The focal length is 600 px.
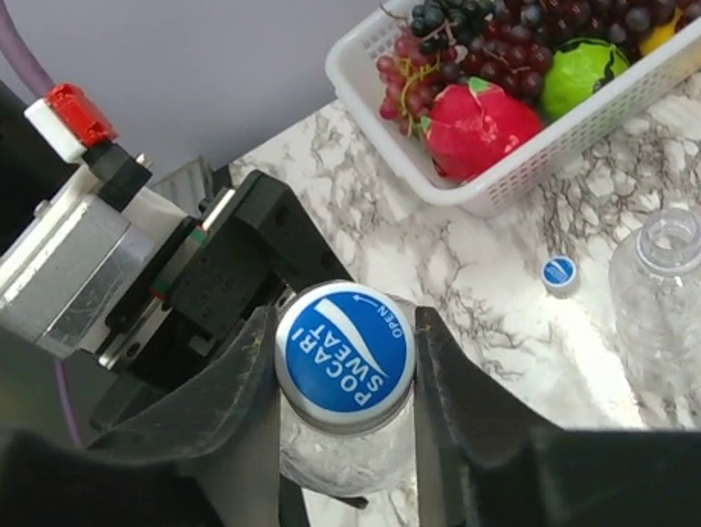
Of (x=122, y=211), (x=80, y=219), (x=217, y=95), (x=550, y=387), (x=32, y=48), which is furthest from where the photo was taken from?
(x=217, y=95)

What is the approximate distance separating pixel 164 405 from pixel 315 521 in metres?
0.471

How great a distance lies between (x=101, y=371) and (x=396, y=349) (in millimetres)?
665

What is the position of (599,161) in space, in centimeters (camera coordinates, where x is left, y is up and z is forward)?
(-23.2, 9.5, 54.4)

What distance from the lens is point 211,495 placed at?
0.227ft

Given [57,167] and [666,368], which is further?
[666,368]

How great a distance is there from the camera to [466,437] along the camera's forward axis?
0.233 ft

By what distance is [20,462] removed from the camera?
0.131 ft

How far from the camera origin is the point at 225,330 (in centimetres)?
24.9

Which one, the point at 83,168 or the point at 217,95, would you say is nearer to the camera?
the point at 83,168

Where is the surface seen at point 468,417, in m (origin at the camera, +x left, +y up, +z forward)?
(-0.016, -0.020, 0.080)

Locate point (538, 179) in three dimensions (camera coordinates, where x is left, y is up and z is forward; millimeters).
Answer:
(-174, 78, 544)

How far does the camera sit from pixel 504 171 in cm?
46.0

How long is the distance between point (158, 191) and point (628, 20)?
59.1cm

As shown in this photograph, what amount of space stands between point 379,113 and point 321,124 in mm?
139

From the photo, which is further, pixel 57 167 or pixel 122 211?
pixel 57 167

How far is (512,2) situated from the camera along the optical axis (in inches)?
20.81

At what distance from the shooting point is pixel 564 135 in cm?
45.5

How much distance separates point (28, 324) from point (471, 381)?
0.120m

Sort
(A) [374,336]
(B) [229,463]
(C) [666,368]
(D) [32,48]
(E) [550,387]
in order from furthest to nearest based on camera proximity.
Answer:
1. (D) [32,48]
2. (E) [550,387]
3. (C) [666,368]
4. (A) [374,336]
5. (B) [229,463]

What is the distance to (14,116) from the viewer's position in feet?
0.724

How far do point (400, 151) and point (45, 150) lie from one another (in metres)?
0.330

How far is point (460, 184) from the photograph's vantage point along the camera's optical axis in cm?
54.6
